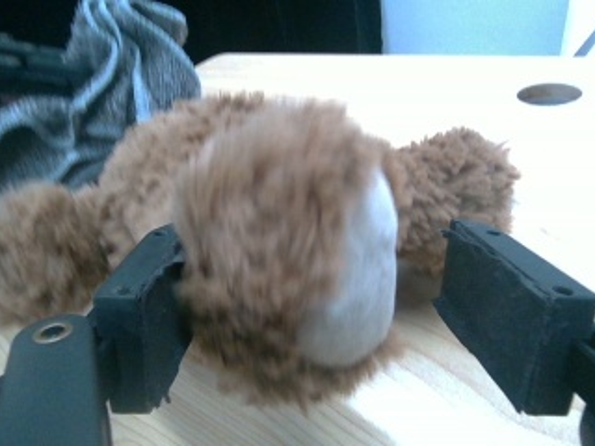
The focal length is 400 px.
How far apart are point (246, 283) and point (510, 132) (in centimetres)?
32.8

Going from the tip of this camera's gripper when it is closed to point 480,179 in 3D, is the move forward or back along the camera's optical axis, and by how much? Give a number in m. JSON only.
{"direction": "forward", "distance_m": 0.062}

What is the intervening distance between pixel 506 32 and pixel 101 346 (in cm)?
189.1

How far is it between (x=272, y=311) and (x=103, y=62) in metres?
0.23

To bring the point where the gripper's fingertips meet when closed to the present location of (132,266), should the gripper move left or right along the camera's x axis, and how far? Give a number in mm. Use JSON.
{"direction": "left", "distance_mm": 37}

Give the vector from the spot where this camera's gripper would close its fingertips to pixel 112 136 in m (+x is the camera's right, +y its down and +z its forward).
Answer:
(-0.119, -0.062, 0.131)

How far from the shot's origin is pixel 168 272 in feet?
0.26

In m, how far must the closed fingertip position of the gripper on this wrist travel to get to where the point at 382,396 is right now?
0.11

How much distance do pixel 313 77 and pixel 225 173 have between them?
508mm

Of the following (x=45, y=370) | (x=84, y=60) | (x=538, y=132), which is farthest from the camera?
(x=538, y=132)

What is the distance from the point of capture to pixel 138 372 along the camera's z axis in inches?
2.67

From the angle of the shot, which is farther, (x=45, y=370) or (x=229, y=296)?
(x=229, y=296)

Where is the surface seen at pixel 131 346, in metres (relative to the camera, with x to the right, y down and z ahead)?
(-0.028, 0.021, 0.067)

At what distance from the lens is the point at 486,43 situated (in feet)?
5.36

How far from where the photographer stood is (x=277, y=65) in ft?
2.04

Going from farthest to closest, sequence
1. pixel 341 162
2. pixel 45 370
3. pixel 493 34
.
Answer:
pixel 493 34, pixel 341 162, pixel 45 370

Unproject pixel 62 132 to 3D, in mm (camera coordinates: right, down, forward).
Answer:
(-141, -54, 237)

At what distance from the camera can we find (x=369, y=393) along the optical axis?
19.2 cm

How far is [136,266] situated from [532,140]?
1.091 feet

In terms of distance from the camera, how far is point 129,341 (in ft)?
0.22

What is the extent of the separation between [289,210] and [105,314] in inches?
1.45

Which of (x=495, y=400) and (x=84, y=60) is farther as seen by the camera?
(x=84, y=60)

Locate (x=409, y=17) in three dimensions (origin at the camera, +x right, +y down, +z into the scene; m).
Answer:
(0.475, -0.869, 1.715)

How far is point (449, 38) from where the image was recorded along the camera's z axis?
1.69 meters

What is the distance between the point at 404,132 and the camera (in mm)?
374

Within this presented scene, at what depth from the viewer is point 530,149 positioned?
312 mm

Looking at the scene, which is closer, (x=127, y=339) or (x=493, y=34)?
(x=127, y=339)
